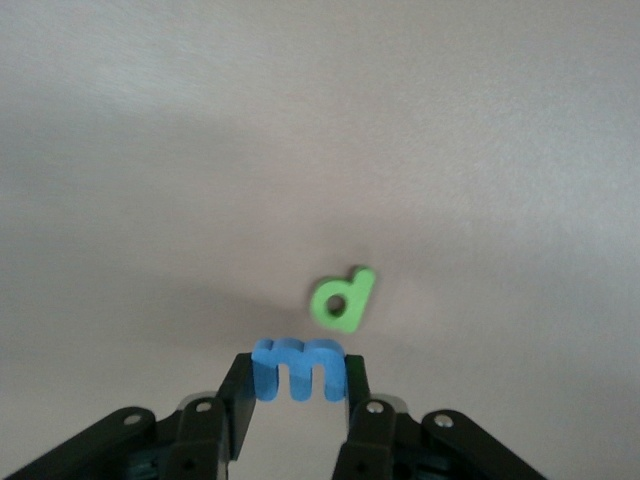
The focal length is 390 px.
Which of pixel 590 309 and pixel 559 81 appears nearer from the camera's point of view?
pixel 559 81

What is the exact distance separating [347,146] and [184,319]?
0.116 m

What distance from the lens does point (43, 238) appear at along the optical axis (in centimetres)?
18.7

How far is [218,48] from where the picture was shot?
166 millimetres

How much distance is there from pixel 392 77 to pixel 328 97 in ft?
0.094

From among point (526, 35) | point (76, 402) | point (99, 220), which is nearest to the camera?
point (526, 35)

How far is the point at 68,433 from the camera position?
21.0cm

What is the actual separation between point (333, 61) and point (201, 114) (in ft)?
0.205

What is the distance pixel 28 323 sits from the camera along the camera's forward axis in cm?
19.7

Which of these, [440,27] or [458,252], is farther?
[458,252]

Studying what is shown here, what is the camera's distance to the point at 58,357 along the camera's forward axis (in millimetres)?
201

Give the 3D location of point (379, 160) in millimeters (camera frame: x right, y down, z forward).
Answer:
(25, -38, 174)

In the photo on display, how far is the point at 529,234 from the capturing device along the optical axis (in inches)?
7.05

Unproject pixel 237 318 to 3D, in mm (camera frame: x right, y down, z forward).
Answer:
(-43, 37, 193)

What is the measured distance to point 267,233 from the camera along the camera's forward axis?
0.601 ft

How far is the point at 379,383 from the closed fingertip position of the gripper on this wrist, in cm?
5.3

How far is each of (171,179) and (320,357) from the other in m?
0.105

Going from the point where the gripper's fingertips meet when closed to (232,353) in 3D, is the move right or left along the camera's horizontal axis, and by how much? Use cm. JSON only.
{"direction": "left", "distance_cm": 3.6}

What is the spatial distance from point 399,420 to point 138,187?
0.491ft

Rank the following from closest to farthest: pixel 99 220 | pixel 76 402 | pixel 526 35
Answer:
pixel 526 35 < pixel 99 220 < pixel 76 402

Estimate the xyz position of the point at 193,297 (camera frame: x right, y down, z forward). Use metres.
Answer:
(-0.064, 0.026, 0.191)

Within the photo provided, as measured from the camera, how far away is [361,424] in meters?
0.109

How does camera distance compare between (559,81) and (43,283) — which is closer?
(559,81)

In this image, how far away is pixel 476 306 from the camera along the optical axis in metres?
0.188

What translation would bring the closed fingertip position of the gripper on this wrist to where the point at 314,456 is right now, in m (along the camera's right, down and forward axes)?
(0.006, 0.053, 0.044)

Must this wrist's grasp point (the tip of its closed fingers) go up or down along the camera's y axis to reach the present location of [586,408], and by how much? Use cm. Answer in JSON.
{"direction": "down", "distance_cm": 2.2}

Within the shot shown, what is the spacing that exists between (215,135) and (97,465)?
0.131 meters
